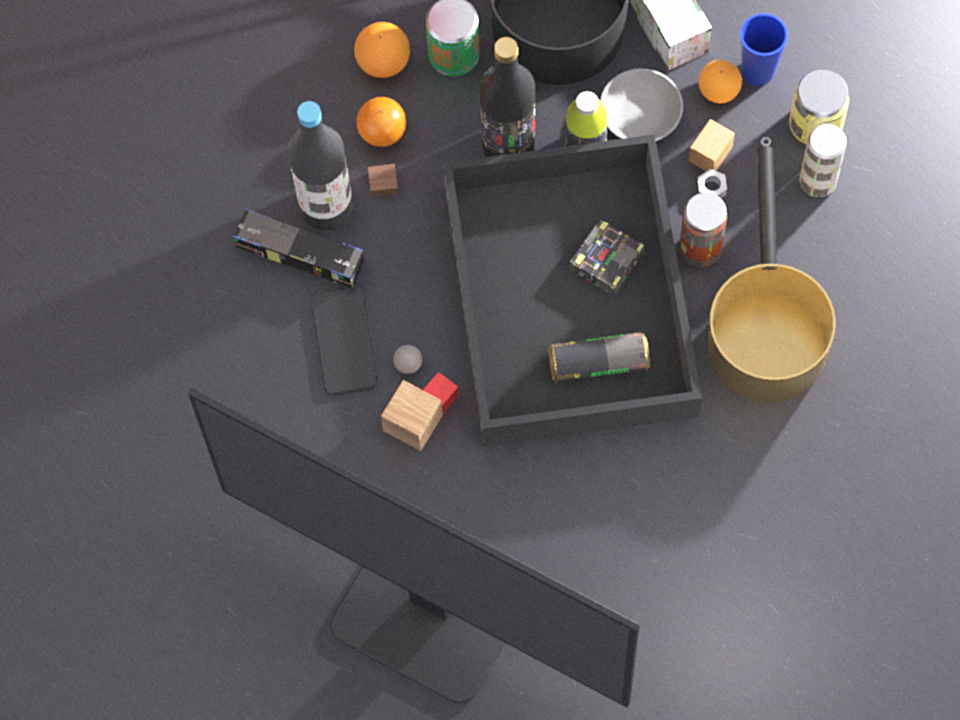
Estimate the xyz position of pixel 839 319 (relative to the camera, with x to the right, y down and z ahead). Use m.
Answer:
(0.502, -0.057, 3.748)

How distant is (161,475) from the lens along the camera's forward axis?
12.098 feet

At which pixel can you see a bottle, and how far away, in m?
(586,120), 3.738 m

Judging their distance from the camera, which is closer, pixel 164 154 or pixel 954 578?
pixel 954 578

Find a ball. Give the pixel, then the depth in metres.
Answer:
(407,359), 3.700 metres

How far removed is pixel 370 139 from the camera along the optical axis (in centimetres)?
382.1

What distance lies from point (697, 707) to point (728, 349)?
51.0 cm

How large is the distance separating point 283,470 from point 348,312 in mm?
507

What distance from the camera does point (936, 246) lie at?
378.5 cm

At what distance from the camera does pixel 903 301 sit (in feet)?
12.321

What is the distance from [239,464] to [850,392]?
0.881m

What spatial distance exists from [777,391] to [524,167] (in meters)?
0.483

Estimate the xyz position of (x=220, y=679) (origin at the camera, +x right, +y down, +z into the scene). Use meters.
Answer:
(-0.346, 0.427, 3.582)

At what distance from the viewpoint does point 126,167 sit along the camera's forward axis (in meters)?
3.858

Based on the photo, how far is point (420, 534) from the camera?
322.5cm

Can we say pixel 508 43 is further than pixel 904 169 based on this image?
No

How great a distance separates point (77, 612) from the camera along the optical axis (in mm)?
3620

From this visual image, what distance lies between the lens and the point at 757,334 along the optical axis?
12.265ft
